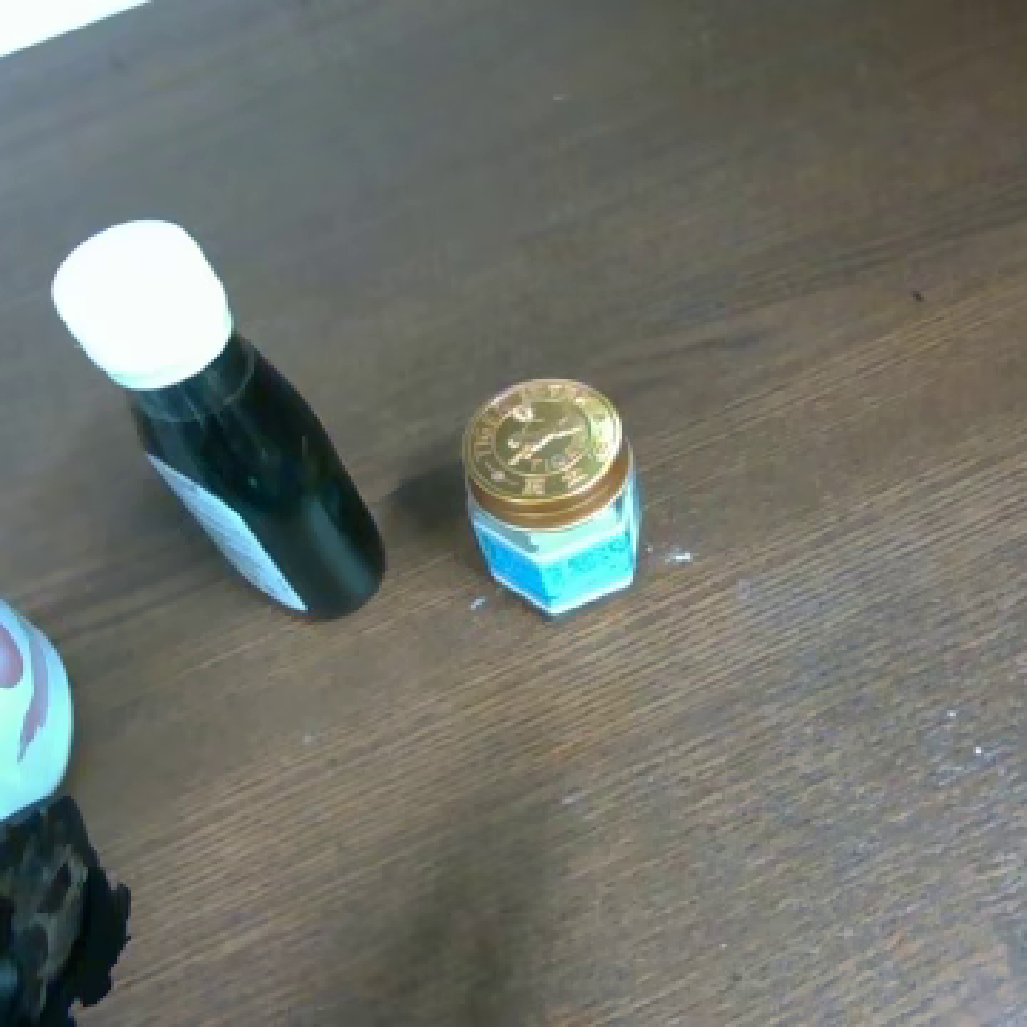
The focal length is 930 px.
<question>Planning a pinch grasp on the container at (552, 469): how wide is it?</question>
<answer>1.7 inches wide.</answer>
